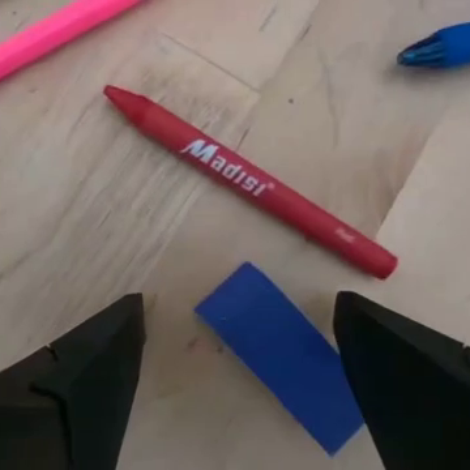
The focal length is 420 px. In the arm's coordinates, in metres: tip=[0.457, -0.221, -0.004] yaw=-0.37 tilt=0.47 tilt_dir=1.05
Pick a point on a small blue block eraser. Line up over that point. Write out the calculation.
Small blue block eraser: at (280, 355)
Going straight down, the gripper lands at: (238, 309)
Gap right in the image ≈ 0.010 m
Gap up in the image ≈ -0.011 m
Image right, in the arm's axes = (cos(yaw), sin(yaw)) = (cos(-0.37), sin(-0.37)) = (0.932, -0.362)
Image up, in the arm's axes = (-sin(yaw), cos(yaw)) = (0.362, 0.932)
Move = gap right × image right + gap up × image up = 0.010 × (0.932, -0.362) + (-0.011) × (0.362, 0.932) = (0.005, -0.014) m
New position = tip + move = (0.457, -0.221) + (0.005, -0.014) = (0.462, -0.235) m
Distance to move = √(0.005² + (-0.014)²) = 0.015 m
Lined up to begin with (within 0.02 m)? 0.015 < 0.02, so yes
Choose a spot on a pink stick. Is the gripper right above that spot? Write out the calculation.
Pink stick: at (38, 42)
Going straight down, the gripper lands at: (238, 309)
Gap right in the image ≈ -0.052 m
Gap up in the image ≈ 0.067 m
Image right, in the arm's axes = (cos(yaw), sin(yaw)) = (cos(-0.37), sin(-0.37)) = (0.932, -0.362)
Image up, in the arm's axes = (-sin(yaw), cos(yaw)) = (0.362, 0.932)
Move = gap right × image right + gap up × image up = -0.052 × (0.932, -0.362) + 0.067 × (0.362, 0.932) = (-0.024, 0.081) m
New position = tip + move = (0.457, -0.221) + (-0.024, 0.081) = (0.433, -0.140) m
Distance to move = √((-0.024)² + 0.081²) = 0.084 m
Lined up (within 0.02 m)? 0.084 ≥ 0.02, so no
